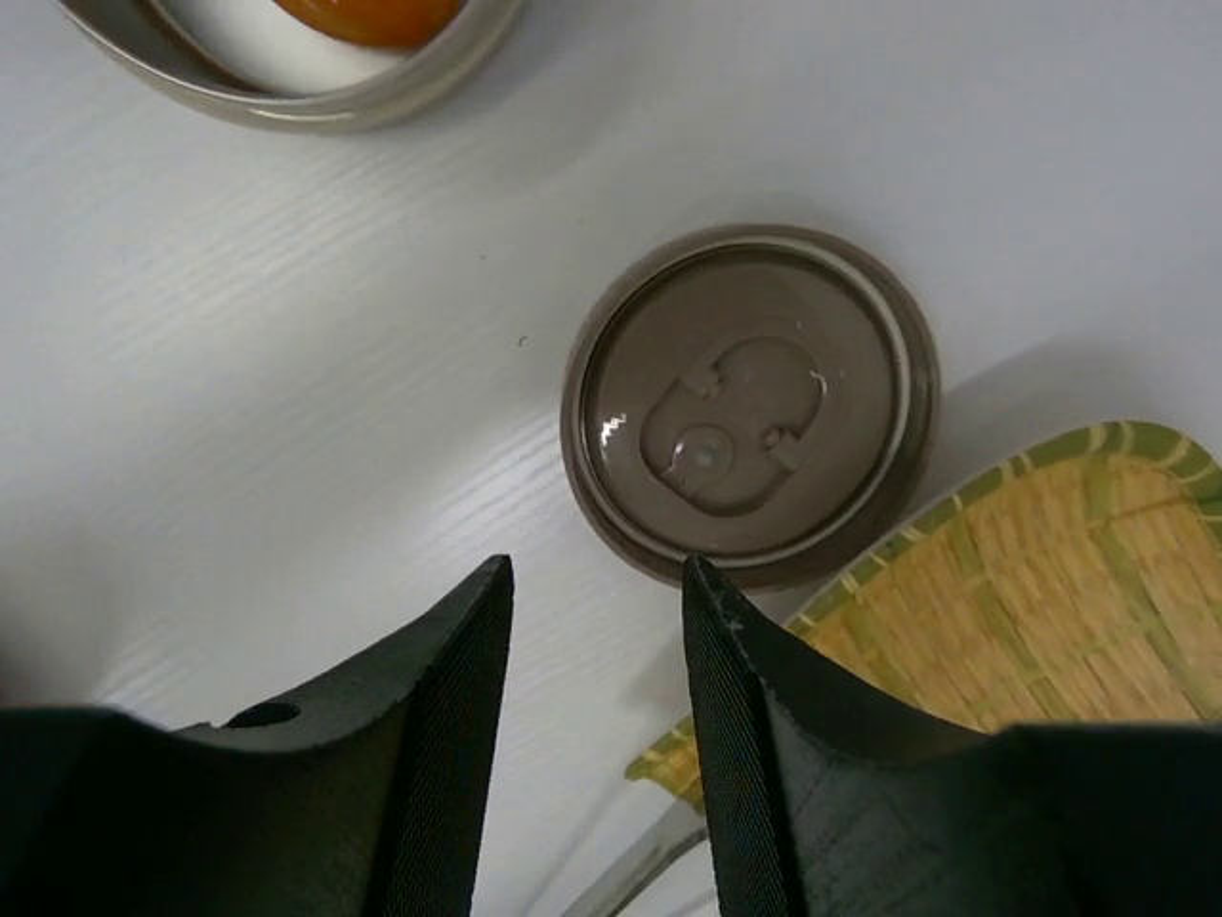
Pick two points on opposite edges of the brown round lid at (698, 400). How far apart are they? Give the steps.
True span: about 11.9 cm
Endpoints: (567, 387), (930, 424)
Apparent span = sqrt((930 - 567)^2 + (424 - 387)^2) = 365 px
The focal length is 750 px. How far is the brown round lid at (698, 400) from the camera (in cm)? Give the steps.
Distance = focal length * true span / apparent span = 750 * 11.9 / 365 = 24.5 cm
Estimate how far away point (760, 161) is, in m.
0.214
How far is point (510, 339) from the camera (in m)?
0.226
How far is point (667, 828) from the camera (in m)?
0.258
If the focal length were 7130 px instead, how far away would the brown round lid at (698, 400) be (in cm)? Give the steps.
Distance = focal length * true span / apparent span = 7130 * 11.9 / 365 = 232.5 cm
